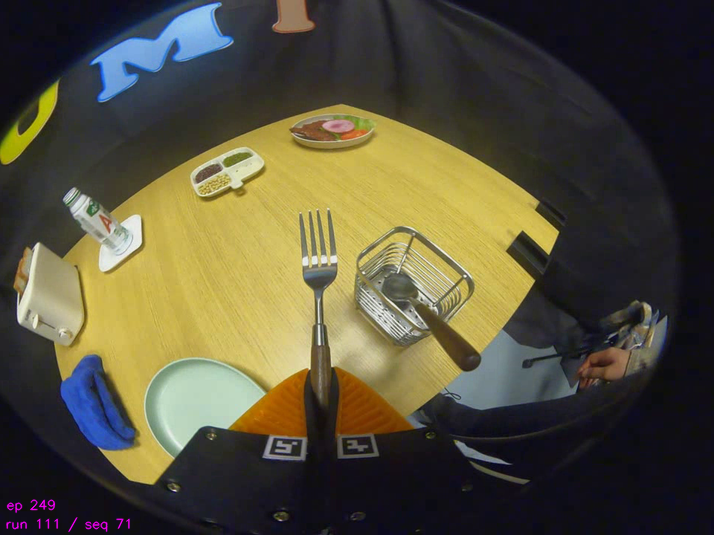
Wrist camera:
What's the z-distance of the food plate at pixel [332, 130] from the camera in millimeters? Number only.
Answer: 467
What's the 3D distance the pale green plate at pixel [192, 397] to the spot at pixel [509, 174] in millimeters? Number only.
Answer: 805
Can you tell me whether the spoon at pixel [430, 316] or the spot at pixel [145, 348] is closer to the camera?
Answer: spoon at pixel [430, 316]
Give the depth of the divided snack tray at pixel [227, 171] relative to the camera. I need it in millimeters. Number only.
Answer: 398
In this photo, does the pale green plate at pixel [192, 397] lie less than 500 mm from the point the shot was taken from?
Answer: Yes.
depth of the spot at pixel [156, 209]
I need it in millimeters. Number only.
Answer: 360
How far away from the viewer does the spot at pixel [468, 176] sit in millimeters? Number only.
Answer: 429
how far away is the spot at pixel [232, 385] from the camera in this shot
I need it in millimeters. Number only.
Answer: 213
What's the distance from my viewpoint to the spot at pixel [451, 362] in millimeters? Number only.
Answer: 250
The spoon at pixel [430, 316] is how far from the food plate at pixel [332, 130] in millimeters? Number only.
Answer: 516
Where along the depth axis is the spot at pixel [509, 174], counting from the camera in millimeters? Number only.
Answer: 479
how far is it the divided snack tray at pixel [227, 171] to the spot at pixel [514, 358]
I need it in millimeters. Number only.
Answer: 1374
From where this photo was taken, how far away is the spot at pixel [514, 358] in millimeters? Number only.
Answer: 901
